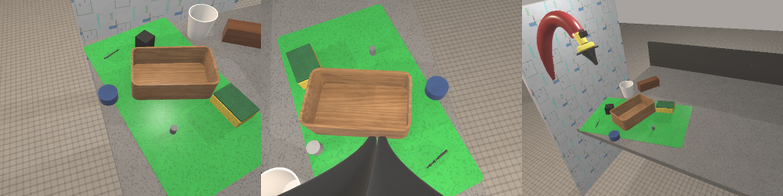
In this picture, how far from the camera is the bin at (357, 103)? Roughly is fine.
Answer: About 0.48 m from the camera.
Which sits further from the lens, the sponge at (303, 63) or the cup at (279, 181)?
Answer: the sponge
farther from camera: the cap at (436, 87) or the spot at (510, 172)?
Answer: The spot at (510, 172) sits farther back.
Out of the spot at (470, 103) and the cylinder at (314, 148), which one is the farther away?
Answer: The spot at (470, 103) is the farther one.
Is the spot at (448, 161) less than 0.33 m from the camera? Reply YES or NO.
Answer: NO
Distance of the spot at (408, 75) from camera < 0.24 m? Reply YES or NO.
Answer: NO
Is the spot at (434, 175) set back farther from the camera than the spot at (473, 26)? Reply YES or NO.
Answer: NO
Where along the depth axis is the spot at (444, 160), counting from the camera? Roughly is fine.
Answer: Maybe 0.43 m.
